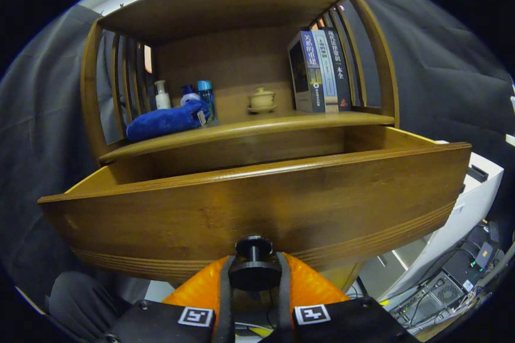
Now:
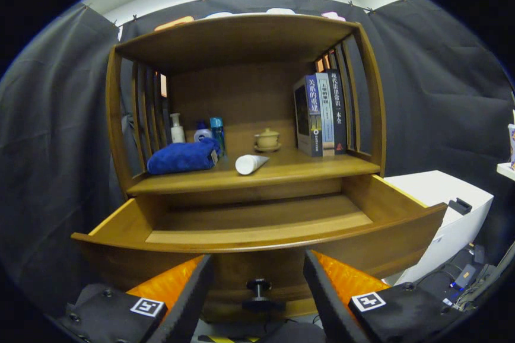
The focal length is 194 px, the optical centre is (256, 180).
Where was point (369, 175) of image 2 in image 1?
[382, 127]
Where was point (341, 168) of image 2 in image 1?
[348, 117]
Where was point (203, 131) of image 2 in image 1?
[190, 95]
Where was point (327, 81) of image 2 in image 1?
[324, 37]
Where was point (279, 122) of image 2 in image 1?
[274, 84]
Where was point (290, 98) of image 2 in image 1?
[285, 60]
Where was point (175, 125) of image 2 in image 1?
[160, 92]
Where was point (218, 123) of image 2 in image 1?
[206, 85]
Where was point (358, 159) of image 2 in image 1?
[366, 113]
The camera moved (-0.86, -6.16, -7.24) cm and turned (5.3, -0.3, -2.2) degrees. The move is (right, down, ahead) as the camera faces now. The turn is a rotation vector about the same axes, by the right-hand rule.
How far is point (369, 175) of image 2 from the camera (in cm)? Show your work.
In image 1: (382, 127)
Lens distortion: too large to triangulate
Estimated depth ~ 36.7 cm
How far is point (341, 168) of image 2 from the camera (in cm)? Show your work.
In image 1: (348, 117)
Lens distortion: too large to triangulate
Estimated depth ~ 37.6 cm
